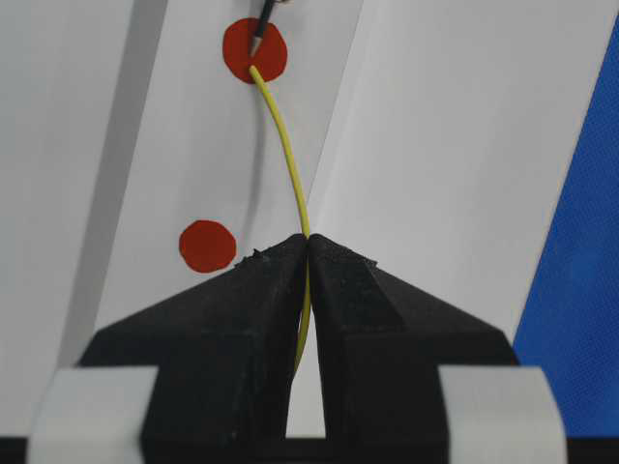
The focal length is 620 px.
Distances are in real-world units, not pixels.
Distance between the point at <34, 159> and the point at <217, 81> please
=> 6.9 cm
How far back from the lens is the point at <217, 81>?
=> 16.9 cm
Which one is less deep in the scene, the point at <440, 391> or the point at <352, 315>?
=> the point at <440, 391>
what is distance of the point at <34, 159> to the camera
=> 19.4 cm
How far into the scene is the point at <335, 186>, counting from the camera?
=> 20.3 cm
